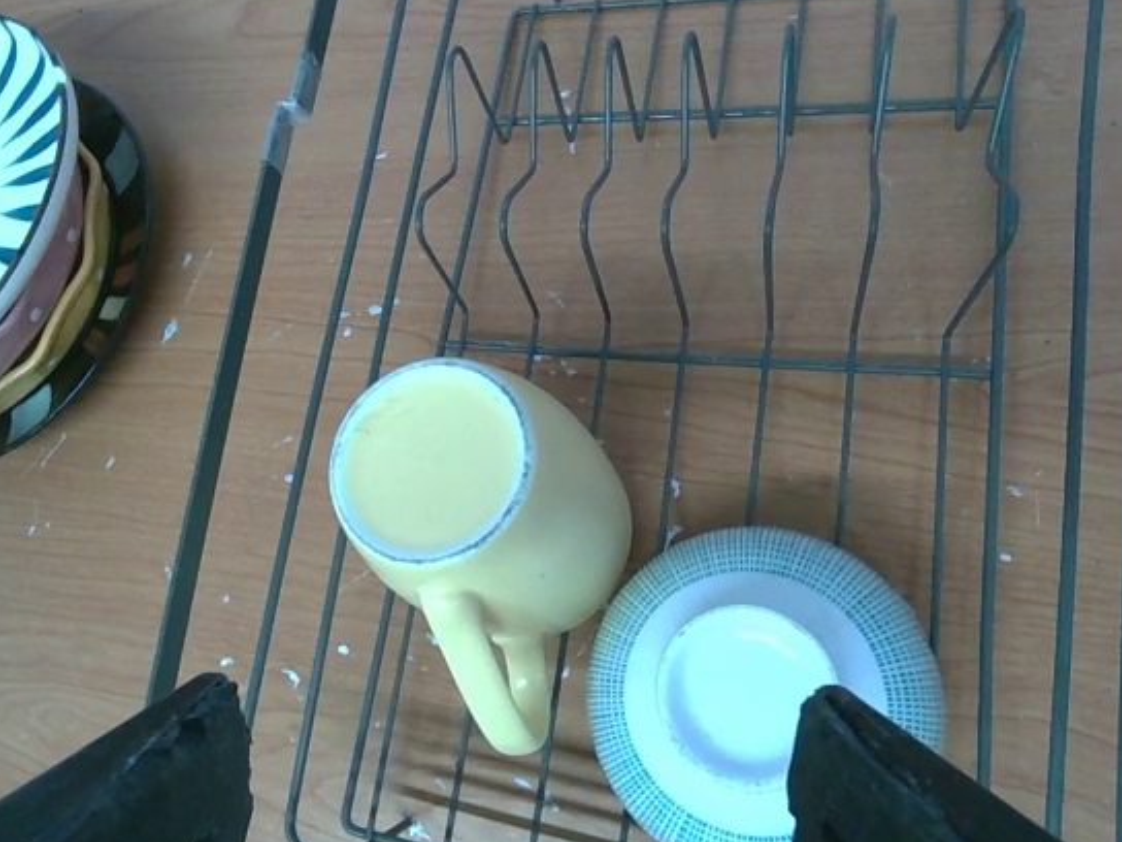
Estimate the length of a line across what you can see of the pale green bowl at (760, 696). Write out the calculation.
Actual size ≈ 10.2 cm
Edges: (625, 810), (880, 578)
Apparent size = sqrt((880 - 625)^2 + (810 - 578)^2) = 345 px
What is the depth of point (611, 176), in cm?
34.8
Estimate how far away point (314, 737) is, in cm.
33.0
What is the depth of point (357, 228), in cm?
32.4
